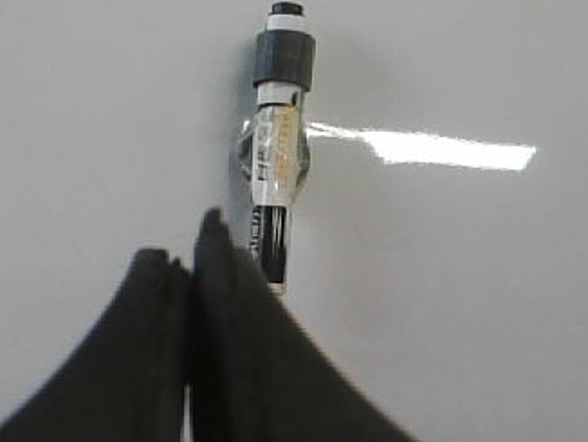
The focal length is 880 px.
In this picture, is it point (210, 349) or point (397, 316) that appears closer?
point (210, 349)

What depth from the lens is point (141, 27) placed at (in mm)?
359

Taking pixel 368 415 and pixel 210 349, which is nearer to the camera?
pixel 368 415

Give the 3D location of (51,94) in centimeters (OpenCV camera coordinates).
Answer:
(-9.9, -5.1, 35.2)

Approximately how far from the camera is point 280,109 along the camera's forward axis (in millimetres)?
339

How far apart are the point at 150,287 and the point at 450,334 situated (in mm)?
272

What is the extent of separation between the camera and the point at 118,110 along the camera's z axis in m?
0.356

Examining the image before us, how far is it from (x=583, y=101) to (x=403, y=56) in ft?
0.253

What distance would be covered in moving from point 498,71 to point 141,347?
31.0cm

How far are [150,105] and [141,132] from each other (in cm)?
1.2

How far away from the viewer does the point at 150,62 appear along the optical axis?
0.359 meters

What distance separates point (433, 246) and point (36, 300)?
16.1cm

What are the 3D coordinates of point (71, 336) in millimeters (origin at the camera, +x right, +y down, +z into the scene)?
(-88, 46, 352)

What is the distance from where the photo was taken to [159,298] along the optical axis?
0.110 meters

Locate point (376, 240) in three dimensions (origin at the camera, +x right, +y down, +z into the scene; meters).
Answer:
(0.033, 0.008, 0.369)

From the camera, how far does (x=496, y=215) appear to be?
37.6cm

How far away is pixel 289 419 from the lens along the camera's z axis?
3.30 inches

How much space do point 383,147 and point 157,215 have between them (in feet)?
0.319

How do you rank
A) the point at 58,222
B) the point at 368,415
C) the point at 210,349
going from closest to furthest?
the point at 368,415 → the point at 210,349 → the point at 58,222

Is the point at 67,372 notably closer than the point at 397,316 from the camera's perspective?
Yes

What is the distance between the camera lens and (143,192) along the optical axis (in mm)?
356

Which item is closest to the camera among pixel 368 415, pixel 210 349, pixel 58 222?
pixel 368 415

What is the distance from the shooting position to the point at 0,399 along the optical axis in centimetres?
34.6
